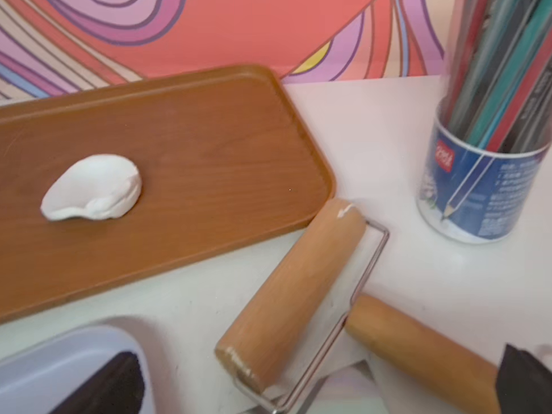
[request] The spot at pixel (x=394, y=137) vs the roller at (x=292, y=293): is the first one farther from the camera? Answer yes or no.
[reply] Yes.
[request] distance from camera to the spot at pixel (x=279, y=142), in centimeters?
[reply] 32.3 centimeters, roughly.
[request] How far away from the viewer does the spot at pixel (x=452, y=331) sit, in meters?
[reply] That's 0.206 meters.
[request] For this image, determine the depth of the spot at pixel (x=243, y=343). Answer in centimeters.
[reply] It's about 19.6 centimeters away.
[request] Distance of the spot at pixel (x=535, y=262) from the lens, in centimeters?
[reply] That's 22.7 centimeters.
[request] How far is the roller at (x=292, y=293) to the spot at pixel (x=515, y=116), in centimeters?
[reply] They're about 14.5 centimeters apart.
